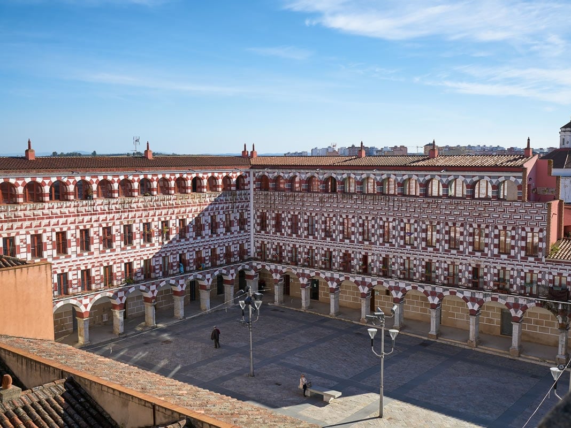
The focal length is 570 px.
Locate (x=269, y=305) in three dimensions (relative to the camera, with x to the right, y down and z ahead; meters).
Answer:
(-1.30, 7.69, 47.67)

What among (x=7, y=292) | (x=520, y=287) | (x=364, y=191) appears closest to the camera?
(x=7, y=292)

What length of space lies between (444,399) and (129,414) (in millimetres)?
21247

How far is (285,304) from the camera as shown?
4760 cm

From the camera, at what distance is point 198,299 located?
4896 cm

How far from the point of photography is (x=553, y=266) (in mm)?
34568

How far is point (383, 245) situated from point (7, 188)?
2530 cm

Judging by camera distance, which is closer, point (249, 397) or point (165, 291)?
point (249, 397)

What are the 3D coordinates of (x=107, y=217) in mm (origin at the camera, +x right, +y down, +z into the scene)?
(-12226, 239, 38899)

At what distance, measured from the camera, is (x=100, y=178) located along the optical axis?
126 ft

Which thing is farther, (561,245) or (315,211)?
(315,211)

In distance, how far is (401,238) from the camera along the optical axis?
133ft

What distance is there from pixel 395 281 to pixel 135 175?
19958 millimetres

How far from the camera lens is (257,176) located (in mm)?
48409

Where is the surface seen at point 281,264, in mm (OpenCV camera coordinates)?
(-312, 4158, 46813)

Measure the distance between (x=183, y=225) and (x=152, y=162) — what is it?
528 cm

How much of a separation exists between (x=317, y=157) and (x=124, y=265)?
1842 centimetres

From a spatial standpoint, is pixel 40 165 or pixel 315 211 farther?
pixel 315 211

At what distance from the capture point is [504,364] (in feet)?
114

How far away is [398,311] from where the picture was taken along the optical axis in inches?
1613

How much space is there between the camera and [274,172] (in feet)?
155

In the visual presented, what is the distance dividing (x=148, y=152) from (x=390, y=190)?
755 inches

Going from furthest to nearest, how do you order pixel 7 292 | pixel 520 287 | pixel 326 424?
pixel 520 287
pixel 326 424
pixel 7 292
